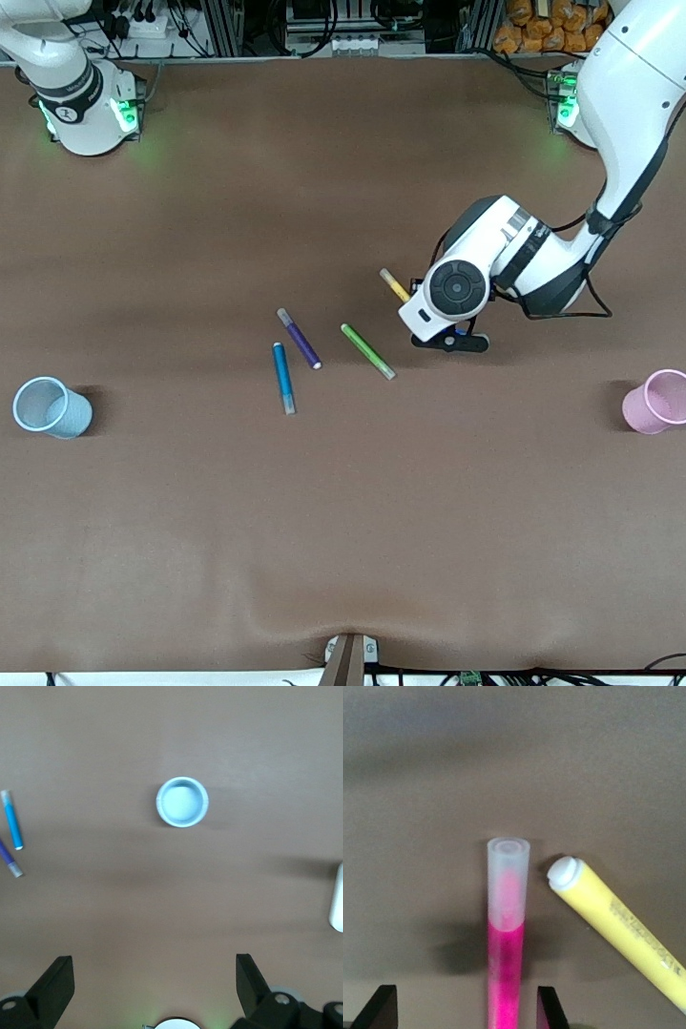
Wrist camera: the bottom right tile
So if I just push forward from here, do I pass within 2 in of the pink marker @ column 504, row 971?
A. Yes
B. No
A.

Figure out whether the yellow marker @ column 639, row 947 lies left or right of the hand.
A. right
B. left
A.

